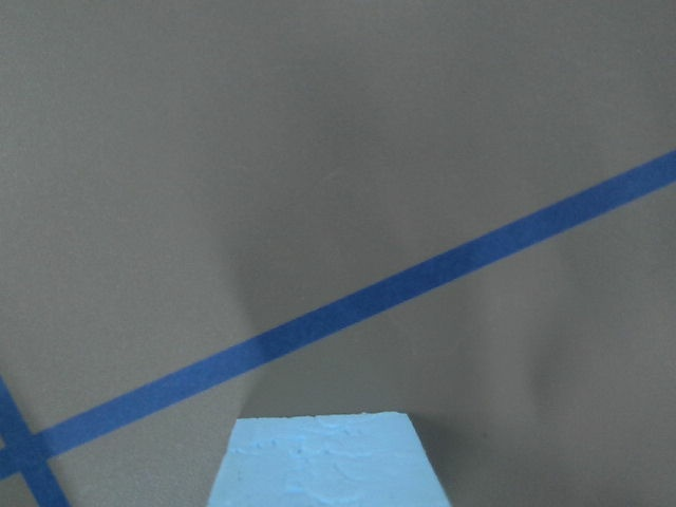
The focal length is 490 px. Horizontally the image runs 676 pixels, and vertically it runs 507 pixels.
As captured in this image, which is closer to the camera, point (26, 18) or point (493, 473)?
point (26, 18)

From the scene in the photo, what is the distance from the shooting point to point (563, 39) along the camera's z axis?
6.18 inches

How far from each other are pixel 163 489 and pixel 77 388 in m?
0.046

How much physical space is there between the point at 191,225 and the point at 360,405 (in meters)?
0.083

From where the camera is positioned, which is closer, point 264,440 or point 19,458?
point 264,440

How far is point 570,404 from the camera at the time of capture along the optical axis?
0.171m

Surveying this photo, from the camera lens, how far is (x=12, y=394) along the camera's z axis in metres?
0.165

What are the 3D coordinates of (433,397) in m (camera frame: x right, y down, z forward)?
(0.033, 0.049, 0.169)

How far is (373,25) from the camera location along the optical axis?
15.5 cm

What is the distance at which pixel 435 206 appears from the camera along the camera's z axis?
0.162 metres

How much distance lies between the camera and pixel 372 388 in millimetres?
168

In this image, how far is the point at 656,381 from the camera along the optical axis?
171mm

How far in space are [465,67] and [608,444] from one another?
0.140 meters

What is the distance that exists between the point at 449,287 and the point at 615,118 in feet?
0.254

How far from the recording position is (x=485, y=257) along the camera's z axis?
0.164 m

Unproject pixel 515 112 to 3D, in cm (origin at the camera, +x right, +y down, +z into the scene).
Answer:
(5.8, -4.7, 15.9)

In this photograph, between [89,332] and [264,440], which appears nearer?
[264,440]

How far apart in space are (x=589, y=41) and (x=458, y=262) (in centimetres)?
8.2

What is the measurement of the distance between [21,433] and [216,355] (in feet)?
0.236

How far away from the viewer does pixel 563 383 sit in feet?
0.559

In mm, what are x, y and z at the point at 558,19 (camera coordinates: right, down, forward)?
(70, -76, 156)
